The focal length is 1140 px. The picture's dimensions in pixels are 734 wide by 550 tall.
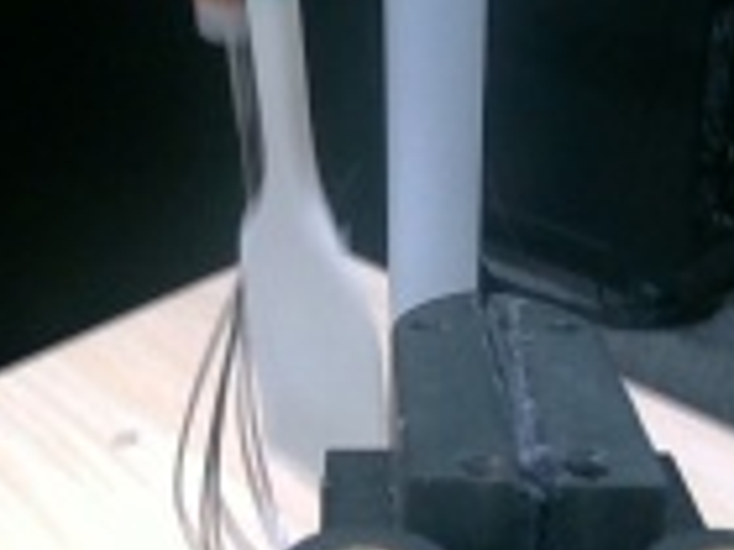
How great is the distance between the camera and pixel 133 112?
1.551m

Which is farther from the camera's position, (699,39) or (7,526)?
(699,39)

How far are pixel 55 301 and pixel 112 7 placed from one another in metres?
0.400

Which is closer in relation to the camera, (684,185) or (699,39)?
(699,39)

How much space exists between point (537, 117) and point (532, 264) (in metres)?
0.261

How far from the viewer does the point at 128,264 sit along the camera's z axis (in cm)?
162.3

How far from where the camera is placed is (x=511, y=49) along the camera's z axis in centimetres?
188.7

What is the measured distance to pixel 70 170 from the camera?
1.517m

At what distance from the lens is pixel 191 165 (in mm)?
1644

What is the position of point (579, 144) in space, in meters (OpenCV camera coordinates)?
(0.347, -0.213, 1.865)

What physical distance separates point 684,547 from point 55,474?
54.6 centimetres

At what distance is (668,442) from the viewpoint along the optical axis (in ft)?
1.881

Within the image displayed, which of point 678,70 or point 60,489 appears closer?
point 60,489

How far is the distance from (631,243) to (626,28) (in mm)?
354

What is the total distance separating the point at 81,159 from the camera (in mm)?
1521

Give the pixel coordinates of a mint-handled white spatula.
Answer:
(306, 295)

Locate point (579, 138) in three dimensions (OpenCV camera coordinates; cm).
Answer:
(34.6, -22.1, 186.1)

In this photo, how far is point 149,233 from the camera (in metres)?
1.629
